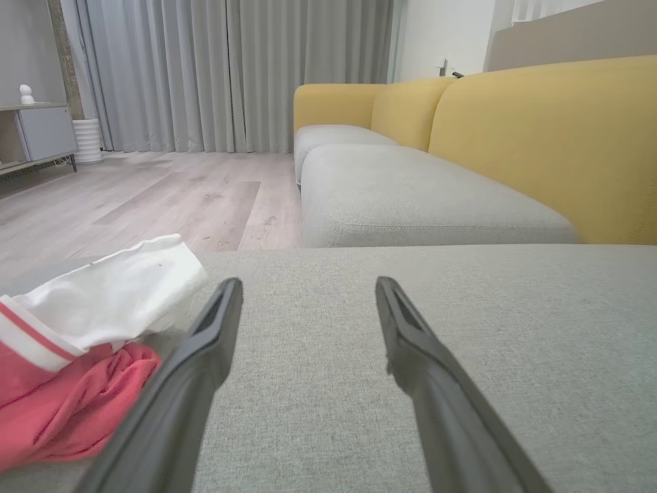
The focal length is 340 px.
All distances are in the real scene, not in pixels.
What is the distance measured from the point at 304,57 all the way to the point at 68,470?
12.212ft

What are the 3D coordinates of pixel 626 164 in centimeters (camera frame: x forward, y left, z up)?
(68.5, -59.2, 16.3)

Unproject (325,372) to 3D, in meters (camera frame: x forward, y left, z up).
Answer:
(0.238, 0.002, -0.091)

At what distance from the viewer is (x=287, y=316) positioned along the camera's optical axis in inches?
11.65

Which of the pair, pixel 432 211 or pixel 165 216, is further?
pixel 165 216

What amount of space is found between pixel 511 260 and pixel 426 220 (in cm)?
24.5

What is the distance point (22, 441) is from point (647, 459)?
0.336m

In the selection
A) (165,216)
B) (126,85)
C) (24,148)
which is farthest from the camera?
(126,85)

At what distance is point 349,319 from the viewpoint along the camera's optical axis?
11.72 inches

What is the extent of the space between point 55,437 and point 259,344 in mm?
138

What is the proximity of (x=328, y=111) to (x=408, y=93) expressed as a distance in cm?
106.3

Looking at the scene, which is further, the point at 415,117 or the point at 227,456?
the point at 415,117

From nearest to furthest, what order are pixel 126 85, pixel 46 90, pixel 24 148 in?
pixel 24 148, pixel 46 90, pixel 126 85

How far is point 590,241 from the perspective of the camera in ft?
2.457

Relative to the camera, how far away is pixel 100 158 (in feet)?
9.254

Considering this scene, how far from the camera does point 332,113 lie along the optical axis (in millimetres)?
2846

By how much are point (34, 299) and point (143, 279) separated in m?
0.065

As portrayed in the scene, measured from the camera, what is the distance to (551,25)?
52.08 inches

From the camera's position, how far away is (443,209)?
716mm

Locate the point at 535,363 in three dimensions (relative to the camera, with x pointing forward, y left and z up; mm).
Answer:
(262, -161, -91)

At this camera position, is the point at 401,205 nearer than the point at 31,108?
Yes

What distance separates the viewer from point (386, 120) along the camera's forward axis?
2.297 m

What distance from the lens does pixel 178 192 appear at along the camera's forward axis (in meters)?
2.059
